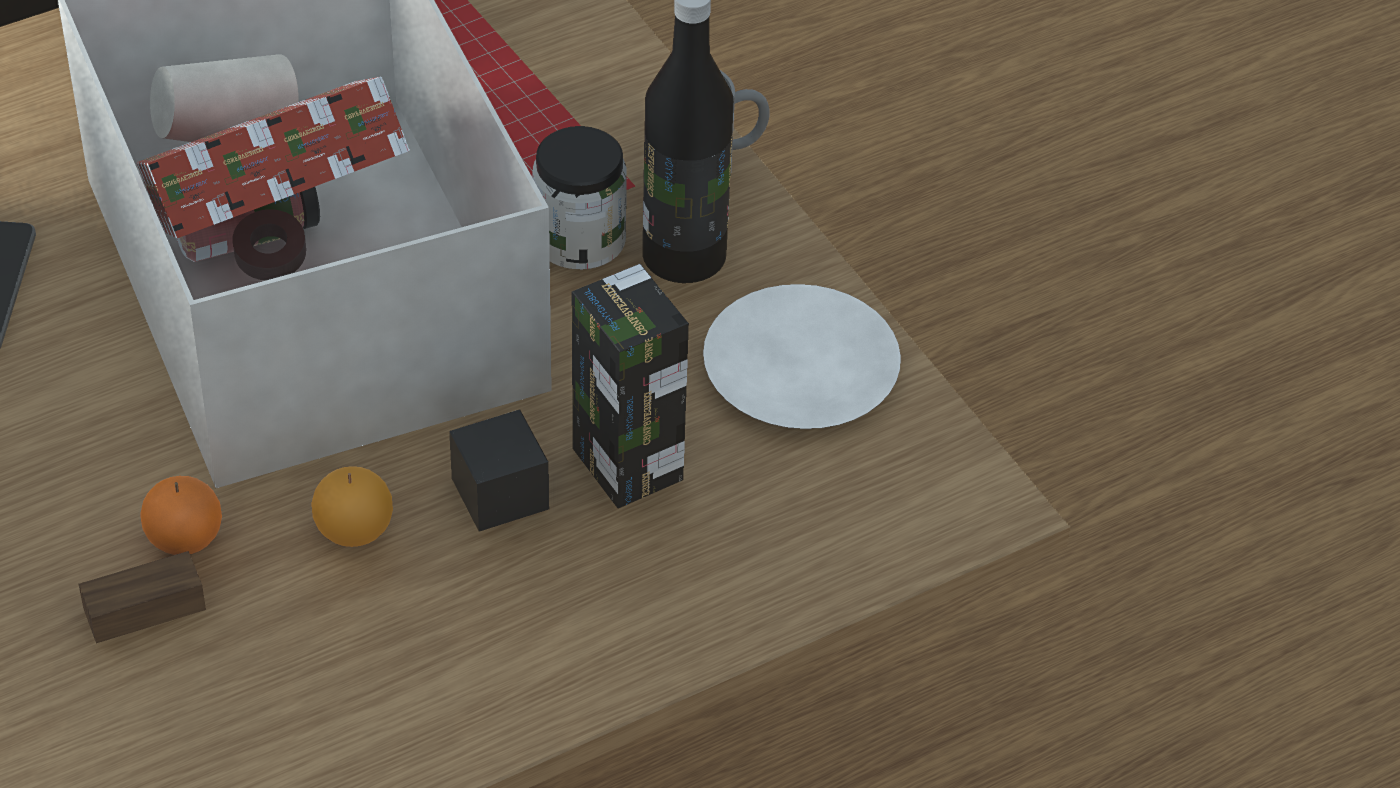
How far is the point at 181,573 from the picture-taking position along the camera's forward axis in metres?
2.408

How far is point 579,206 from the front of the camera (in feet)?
8.632

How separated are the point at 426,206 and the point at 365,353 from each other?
306mm

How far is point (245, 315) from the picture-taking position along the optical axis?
238.2 centimetres

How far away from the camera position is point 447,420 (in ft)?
8.430

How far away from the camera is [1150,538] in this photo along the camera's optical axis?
3.370 metres

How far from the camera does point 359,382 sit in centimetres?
249.1

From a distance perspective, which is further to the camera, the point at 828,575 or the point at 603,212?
the point at 603,212

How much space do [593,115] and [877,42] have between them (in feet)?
3.797

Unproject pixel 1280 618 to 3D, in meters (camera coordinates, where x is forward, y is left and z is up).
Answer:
(3.298, -0.636, -0.246)

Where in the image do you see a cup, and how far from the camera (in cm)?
(219, 95), 259.5 cm

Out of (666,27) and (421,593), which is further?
(666,27)

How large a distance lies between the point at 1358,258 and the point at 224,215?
5.637 ft

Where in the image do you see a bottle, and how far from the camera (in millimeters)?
(687, 155), 2574 millimeters

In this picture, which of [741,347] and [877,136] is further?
[877,136]

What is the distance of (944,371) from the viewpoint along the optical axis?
139.14 inches

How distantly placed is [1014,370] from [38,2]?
1191 mm

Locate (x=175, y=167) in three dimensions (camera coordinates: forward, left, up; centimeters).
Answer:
(243.0, 42.4, 18.3)

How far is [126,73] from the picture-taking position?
268.1cm
